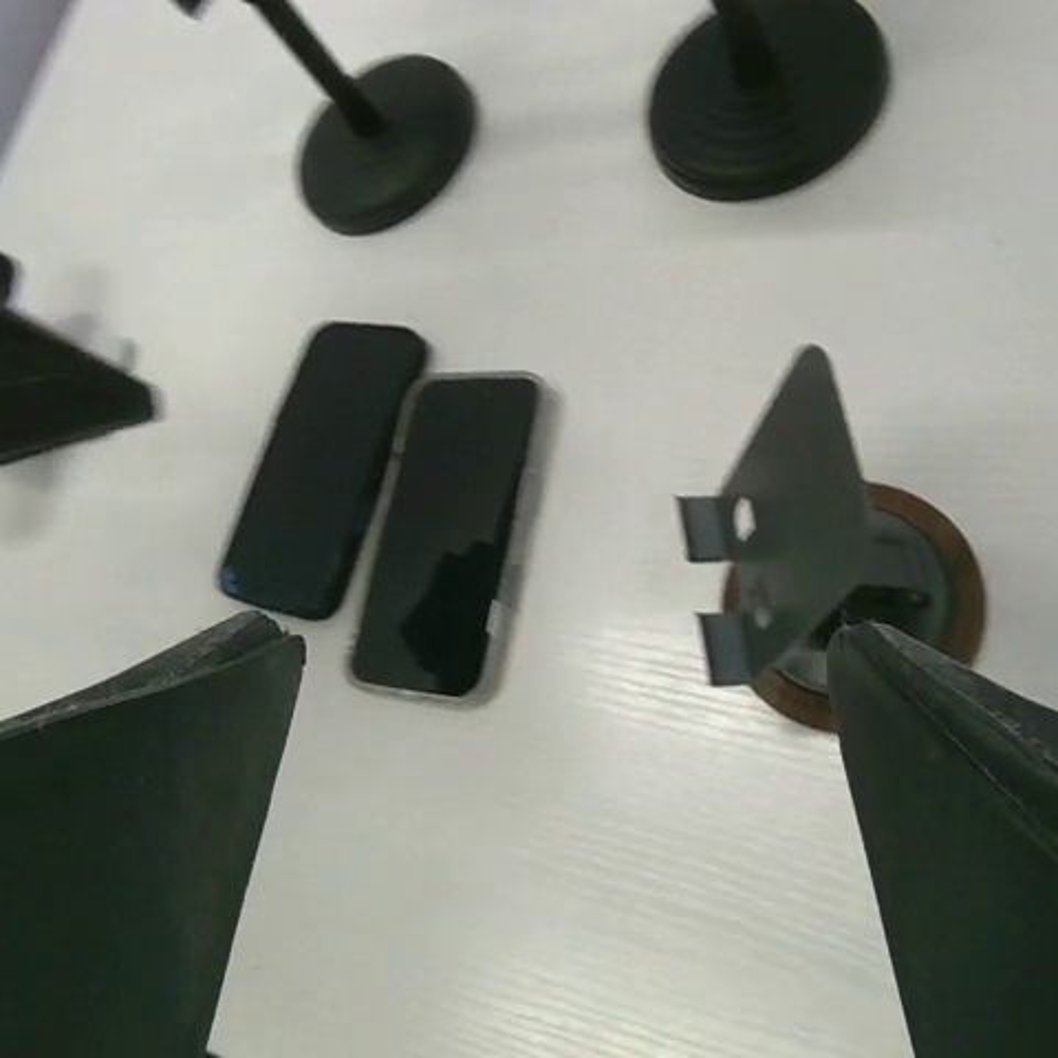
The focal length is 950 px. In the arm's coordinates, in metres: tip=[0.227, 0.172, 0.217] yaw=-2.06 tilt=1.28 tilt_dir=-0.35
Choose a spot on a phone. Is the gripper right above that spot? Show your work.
Phone: pixel (311, 494)
Where the gripper would land: (819, 784)
Error right in the image ~ -0.226 m
Error up in the image ~ 0.144 m
Image right, in the arm's axes = (cos(yaw), sin(yaw)) = (cos(-2.06), sin(-2.06)) = (-0.470, -0.883)
Image up, in the arm's axes = (-sin(yaw), cos(yaw)) = (0.883, -0.470)
Move = error right * image right + error up * image up = -0.226 * (-0.470, -0.883) + 0.144 * (0.883, -0.470) = (0.233, 0.132) m
Target = tip + move = (0.227, 0.172) + (0.233, 0.132) = (0.460, 0.304) m
Distance to move = sqrt(0.233**2 + 0.132**2) = 0.268 m
Lined up (within 0.02 m)? 0.268 >= 0.02, so no
